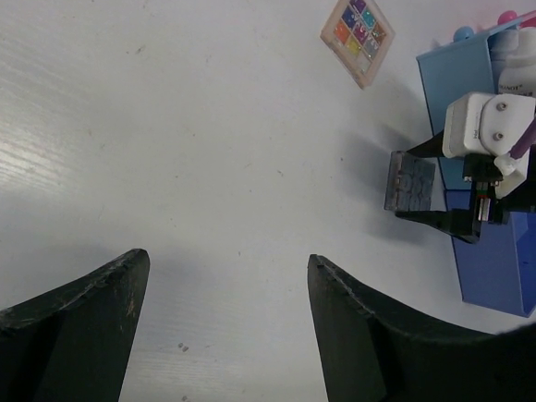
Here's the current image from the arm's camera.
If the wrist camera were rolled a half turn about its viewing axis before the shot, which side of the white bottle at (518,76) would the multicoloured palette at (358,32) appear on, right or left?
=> Right.
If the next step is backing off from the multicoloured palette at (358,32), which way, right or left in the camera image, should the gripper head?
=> Left.
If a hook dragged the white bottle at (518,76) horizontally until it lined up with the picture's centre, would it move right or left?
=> Left.
